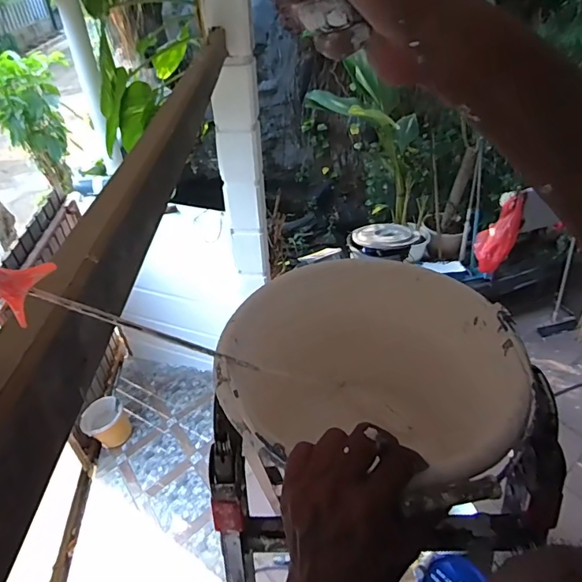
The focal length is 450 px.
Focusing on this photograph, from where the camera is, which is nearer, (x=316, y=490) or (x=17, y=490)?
(x=316, y=490)

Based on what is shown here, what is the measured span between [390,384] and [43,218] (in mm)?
2618

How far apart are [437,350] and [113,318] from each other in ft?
1.205

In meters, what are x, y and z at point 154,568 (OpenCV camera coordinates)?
(-0.708, 1.439, 2.309)

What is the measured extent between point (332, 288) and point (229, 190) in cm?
182.9

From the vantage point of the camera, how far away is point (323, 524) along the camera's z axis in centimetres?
29.2

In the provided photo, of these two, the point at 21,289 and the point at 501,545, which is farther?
the point at 501,545

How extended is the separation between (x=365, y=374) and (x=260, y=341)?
0.517 feet

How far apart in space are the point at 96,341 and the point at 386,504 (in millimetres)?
376

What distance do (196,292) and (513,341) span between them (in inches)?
99.85

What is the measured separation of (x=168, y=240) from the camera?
2650mm

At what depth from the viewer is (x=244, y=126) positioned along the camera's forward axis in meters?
2.106

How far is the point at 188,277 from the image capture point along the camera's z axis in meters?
2.776

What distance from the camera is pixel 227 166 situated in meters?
2.224

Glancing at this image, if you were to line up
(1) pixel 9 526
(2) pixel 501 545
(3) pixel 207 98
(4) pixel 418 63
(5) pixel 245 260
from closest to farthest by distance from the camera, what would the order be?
(4) pixel 418 63 < (1) pixel 9 526 < (2) pixel 501 545 < (3) pixel 207 98 < (5) pixel 245 260

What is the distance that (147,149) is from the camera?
2.688 ft

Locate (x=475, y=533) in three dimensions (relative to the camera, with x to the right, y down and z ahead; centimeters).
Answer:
(20.4, 26.8, 49.3)

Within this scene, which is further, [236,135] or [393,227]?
[393,227]

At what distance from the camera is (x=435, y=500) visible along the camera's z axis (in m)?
0.311

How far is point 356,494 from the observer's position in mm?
293

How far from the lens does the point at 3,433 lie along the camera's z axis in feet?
1.195

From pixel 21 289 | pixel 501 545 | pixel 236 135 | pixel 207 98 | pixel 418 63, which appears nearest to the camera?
pixel 418 63

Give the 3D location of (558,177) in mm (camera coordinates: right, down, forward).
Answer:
(167, -71, 279)
